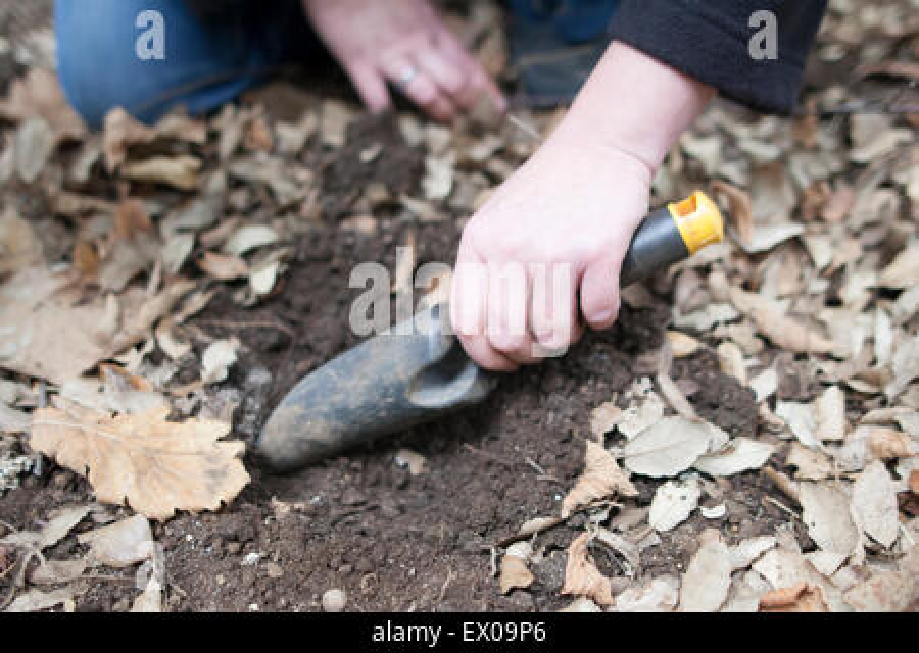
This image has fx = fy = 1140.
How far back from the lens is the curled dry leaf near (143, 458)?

The z-distance from the camera to the curled dry leaf near (143, 458) is 606 mm.

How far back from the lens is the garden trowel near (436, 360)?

The z-distance from the camera to the garden trowel near (436, 360) is 626 mm.

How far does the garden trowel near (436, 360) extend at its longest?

A ruler laid along the garden trowel near (436, 360) would read about 287 mm.

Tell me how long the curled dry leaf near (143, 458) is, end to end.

The longest visible dimension of the curled dry leaf near (143, 458) is 118 mm.

